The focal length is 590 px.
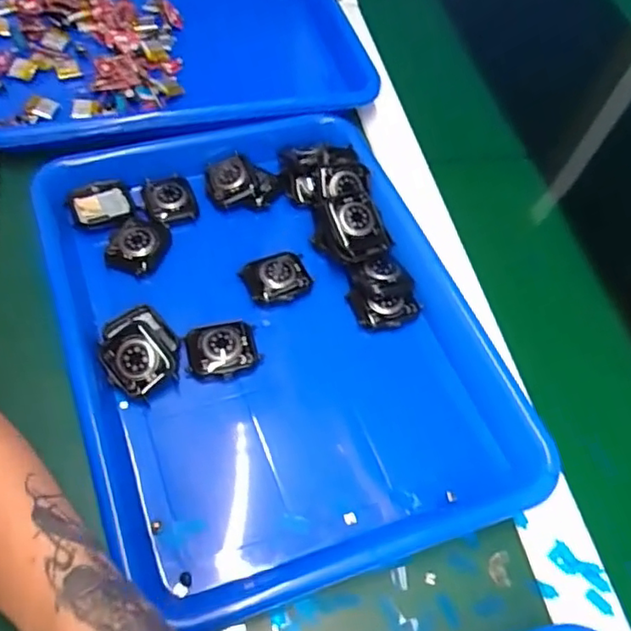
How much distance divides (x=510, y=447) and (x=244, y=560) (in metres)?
0.164

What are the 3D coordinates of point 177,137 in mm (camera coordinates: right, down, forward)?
(-107, -134, 457)

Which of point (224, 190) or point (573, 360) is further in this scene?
point (573, 360)

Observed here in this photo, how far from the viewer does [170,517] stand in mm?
315

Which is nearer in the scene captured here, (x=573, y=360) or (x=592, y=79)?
(x=592, y=79)

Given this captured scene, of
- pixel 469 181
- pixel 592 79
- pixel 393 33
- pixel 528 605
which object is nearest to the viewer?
pixel 528 605

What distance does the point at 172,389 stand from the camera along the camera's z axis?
35.4 centimetres

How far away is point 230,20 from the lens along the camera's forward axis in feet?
2.098

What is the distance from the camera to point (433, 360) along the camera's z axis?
0.386m

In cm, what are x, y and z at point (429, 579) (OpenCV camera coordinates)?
(6.1, 14.6, 31.8)

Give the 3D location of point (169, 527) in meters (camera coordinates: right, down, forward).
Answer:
(-0.082, 0.118, 0.312)

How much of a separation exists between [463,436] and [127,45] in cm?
43.4

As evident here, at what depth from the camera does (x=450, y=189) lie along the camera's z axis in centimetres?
107.6

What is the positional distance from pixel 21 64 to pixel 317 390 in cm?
37.3

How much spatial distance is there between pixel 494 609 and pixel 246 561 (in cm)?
13.6

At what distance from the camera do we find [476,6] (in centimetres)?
76.5

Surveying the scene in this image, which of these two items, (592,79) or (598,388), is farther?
(598,388)

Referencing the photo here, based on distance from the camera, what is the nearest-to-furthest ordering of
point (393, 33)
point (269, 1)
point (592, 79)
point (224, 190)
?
point (224, 190) < point (269, 1) < point (393, 33) < point (592, 79)

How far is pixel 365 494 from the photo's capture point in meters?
0.339

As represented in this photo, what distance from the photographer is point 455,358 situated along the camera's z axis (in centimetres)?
38.3

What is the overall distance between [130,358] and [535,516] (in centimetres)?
25.6

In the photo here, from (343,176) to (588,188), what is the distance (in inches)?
27.48

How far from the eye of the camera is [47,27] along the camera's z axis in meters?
0.531
